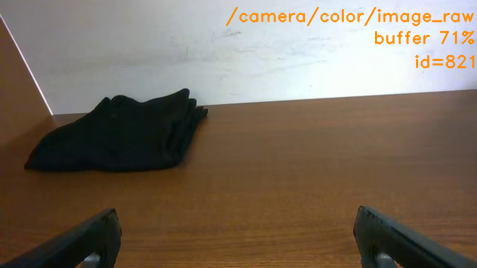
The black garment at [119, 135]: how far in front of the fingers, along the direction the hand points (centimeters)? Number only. 34.7
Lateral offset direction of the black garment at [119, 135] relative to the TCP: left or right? left
